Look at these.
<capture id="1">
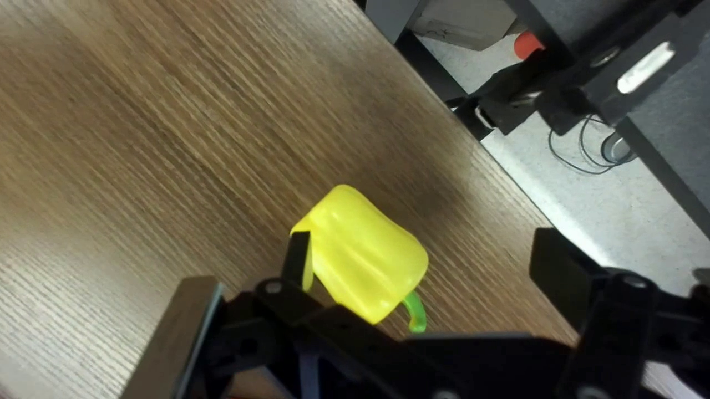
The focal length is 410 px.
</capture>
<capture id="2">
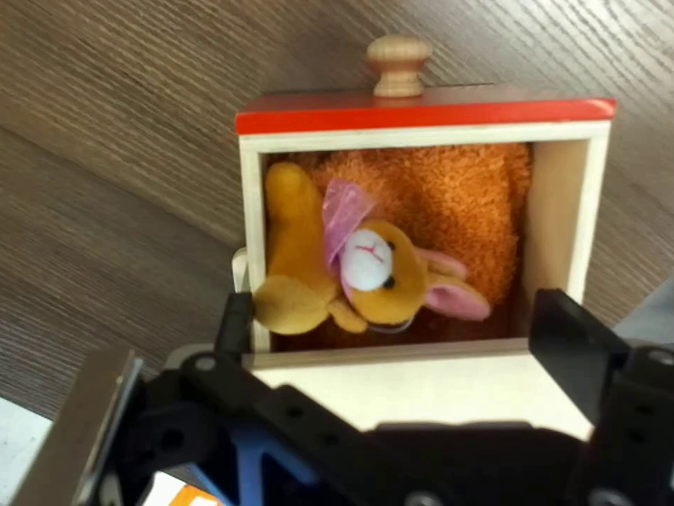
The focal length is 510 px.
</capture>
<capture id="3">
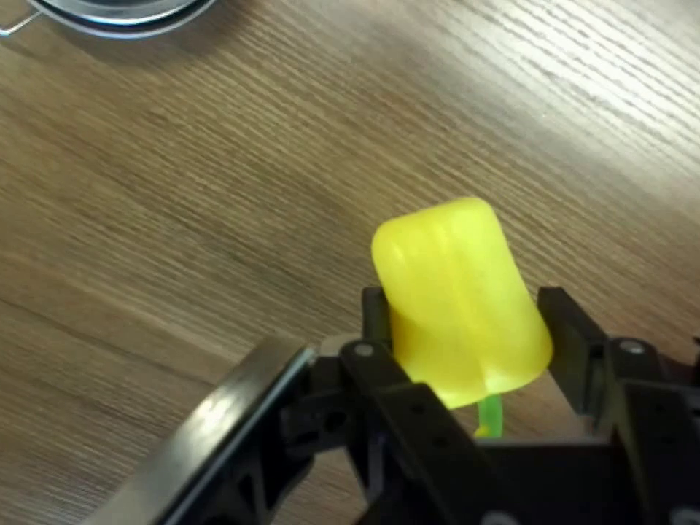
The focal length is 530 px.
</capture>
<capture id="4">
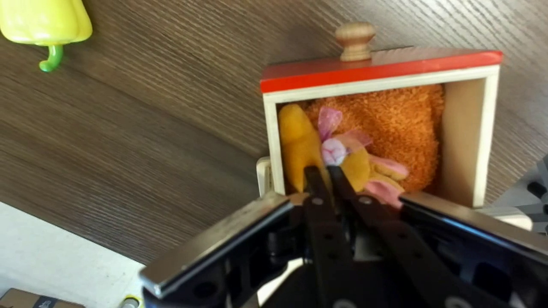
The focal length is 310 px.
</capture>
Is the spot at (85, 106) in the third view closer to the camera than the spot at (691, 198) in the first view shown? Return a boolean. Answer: false
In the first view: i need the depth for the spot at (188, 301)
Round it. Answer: roughly 4 in
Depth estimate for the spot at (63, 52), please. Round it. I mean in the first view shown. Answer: roughly 8 in
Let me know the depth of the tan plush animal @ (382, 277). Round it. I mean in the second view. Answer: roughly 7 in
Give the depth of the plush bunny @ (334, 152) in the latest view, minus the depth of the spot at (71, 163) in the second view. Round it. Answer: -3 in
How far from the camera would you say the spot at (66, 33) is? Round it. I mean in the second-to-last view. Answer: roughly 9 in
